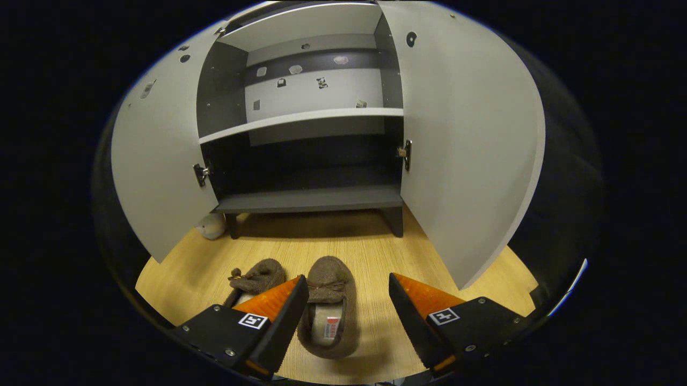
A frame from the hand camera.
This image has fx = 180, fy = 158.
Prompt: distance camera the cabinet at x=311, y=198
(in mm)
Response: Estimated at 380 millimeters.

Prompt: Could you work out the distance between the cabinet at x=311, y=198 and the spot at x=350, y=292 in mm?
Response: It's about 241 millimeters.

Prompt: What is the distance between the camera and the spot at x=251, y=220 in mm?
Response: Estimated at 507 millimeters.

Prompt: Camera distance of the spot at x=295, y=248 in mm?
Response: Somewhere near 386 millimeters.

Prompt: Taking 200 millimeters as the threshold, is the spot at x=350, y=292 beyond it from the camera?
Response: yes

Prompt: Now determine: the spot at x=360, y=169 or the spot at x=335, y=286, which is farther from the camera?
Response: I'd go with the spot at x=360, y=169.

